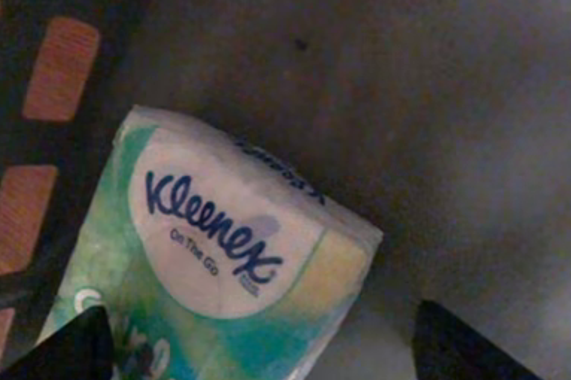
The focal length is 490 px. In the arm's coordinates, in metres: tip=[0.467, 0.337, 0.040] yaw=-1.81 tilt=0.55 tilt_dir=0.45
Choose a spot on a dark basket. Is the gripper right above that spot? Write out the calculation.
Dark basket: pixel (6, 27)
Where the gripper would land: (263, 330)
Gap right in the picture ≈ -0.042 m
Gap up in the picture ≈ 0.057 m
Picture right, in the arm's axes = (cos(yaw), sin(yaw)) = (cos(-1.81), sin(-1.81)) = (-0.237, -0.972)
Picture up, in the arm's axes = (-sin(yaw), cos(yaw)) = (0.972, -0.237)
Move = gap right × picture right + gap up × picture up = -0.042 × (-0.237, -0.972) + 0.057 × (0.972, -0.237) = (0.065, 0.027) m
Goal = tip + move = (0.467, 0.337) + (0.065, 0.027) = (0.532, 0.364) m
Length of the move = √(0.065² + 0.027²) = 0.070 m
Lined up (within 0.02 m)? 0.070 ≥ 0.02, so no
